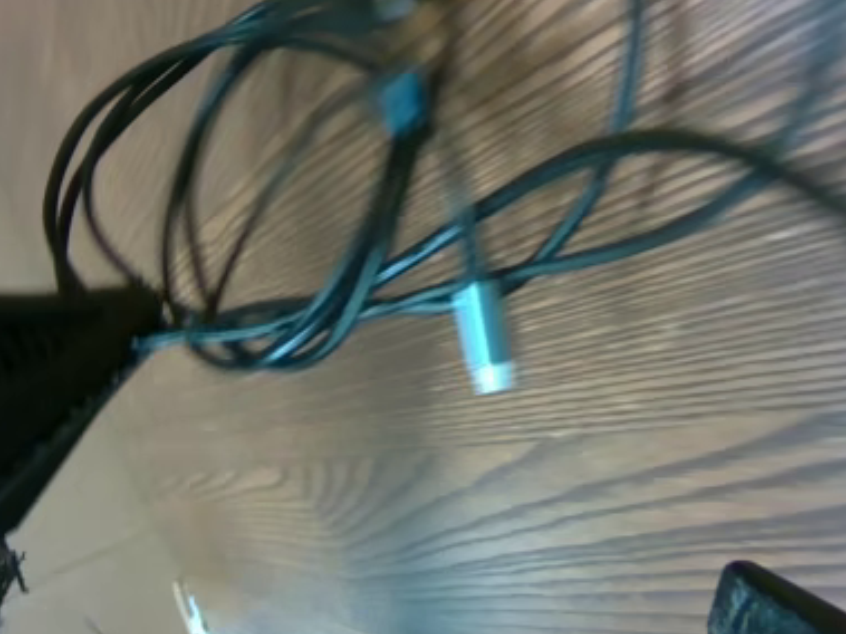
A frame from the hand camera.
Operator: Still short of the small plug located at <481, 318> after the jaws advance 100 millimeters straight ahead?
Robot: Yes
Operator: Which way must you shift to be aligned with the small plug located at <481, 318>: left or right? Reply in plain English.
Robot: Aligning the TCP with the small plug located at <481, 318> requires a shift to the right.
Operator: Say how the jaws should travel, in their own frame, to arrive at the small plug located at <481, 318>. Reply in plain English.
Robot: The hand-frame displacement from the fingertips to the small plug located at <481, 318> is 42 millimeters to the right, 35 millimeters down and 170 millimeters forward.
